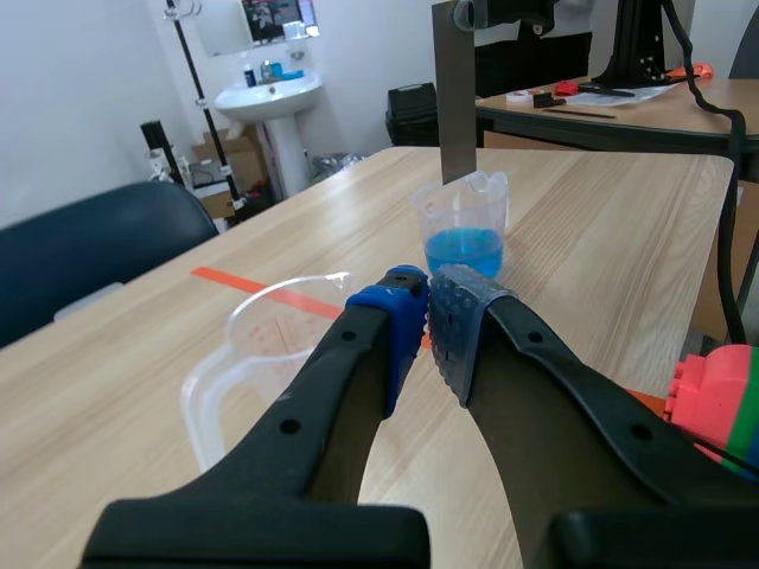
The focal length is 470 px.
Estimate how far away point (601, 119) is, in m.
0.874
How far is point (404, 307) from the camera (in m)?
0.104
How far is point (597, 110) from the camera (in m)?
0.935
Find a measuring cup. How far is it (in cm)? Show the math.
Pixel: (463, 213)
Opposite edges: (419, 224), (506, 224)
Apparent size = 506 - 419 = 87 px
True size: about 8.2 cm
Depth = focal length * true size / apparent size = 470 * 8.2 / 87 = 44.3 cm
